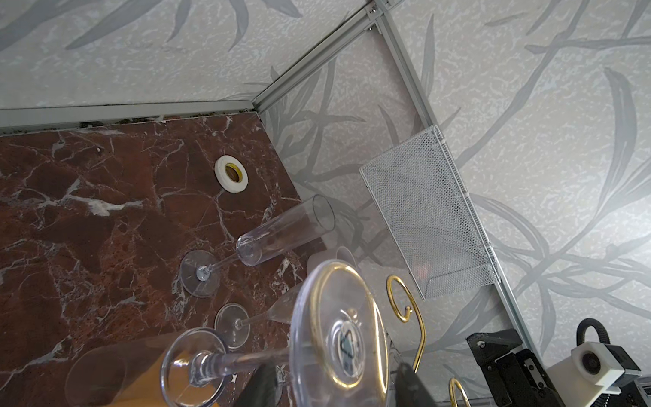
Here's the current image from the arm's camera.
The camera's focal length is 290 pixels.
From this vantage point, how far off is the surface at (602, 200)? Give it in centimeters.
59.5 cm
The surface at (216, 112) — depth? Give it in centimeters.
65.9 cm
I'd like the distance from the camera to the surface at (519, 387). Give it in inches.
13.8 in
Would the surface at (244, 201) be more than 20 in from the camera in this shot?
Yes
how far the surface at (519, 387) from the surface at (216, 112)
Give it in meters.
0.706 m
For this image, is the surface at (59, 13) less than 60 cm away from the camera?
Yes
